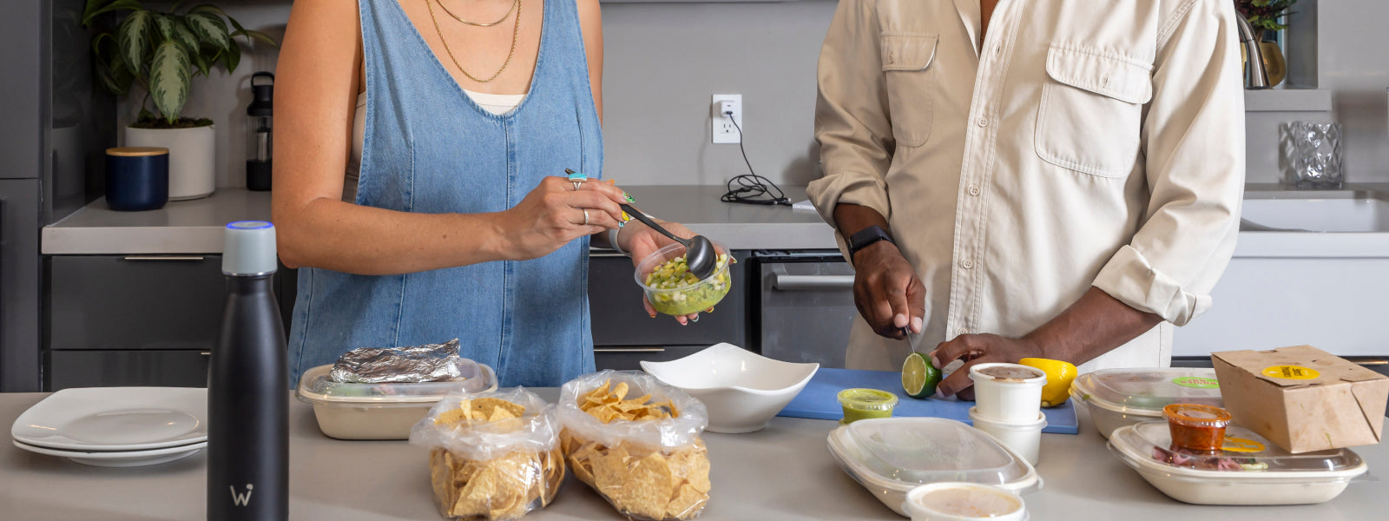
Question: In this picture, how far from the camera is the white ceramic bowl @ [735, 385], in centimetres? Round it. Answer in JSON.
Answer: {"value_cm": 175}

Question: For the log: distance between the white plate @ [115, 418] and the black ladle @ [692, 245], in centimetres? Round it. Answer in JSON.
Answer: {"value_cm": 69}

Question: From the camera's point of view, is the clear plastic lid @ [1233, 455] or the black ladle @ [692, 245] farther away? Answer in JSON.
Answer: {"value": "black ladle"}

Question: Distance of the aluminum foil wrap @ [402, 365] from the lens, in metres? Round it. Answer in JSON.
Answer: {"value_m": 1.68}

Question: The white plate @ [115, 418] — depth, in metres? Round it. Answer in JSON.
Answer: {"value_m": 1.68}

